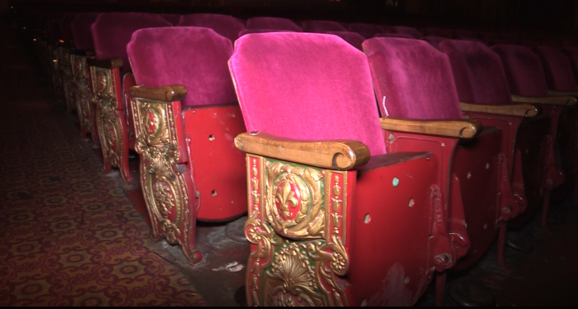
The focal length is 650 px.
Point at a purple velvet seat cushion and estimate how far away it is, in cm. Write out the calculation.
Pixel: (305, 87)
Endpoints: (230, 58), (378, 118)
Apparent span = sqrt((378 - 230)^2 + (118 - 58)^2) = 160 px
Actual span: about 46.9 cm
Depth = focal length * actual span / apparent span = 650 * 46.9 / 160 = 190.5 cm
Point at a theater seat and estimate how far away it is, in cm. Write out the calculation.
Pixel: (186, 130)
Endpoints: (176, 27), (197, 261)
Apparent span = sqrt((197 - 176)^2 + (261 - 27)^2) = 235 px
Actual span: about 85.5 cm
Depth = focal length * actual span / apparent span = 650 * 85.5 / 235 = 236.5 cm
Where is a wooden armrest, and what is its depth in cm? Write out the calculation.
Pixel: (305, 151)
Endpoints: (235, 142), (369, 158)
Apparent span = sqrt((369 - 235)^2 + (158 - 142)^2) = 135 px
Actual span: about 32.3 cm
Depth = focal length * actual span / apparent span = 650 * 32.3 / 135 = 155.5 cm
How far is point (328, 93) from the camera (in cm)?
195.8
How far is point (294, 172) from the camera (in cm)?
163.0
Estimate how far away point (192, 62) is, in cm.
245.5
